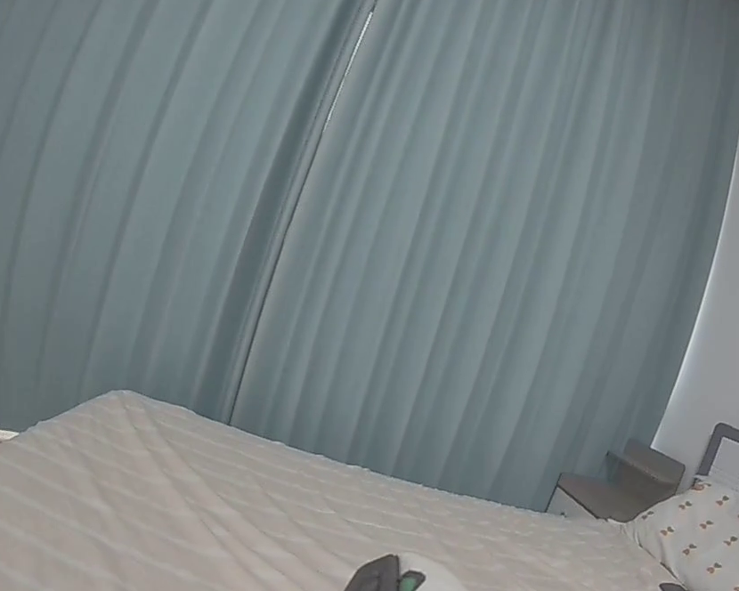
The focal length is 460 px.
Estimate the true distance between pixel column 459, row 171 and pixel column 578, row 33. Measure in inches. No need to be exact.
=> 31 inches
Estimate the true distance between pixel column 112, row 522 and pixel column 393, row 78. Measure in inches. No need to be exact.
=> 57 inches
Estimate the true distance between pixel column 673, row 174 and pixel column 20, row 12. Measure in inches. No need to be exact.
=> 102 inches
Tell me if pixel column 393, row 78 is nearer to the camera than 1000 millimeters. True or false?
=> False
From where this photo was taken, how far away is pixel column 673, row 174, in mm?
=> 1648 millimeters
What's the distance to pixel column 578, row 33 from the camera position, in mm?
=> 1562 millimeters
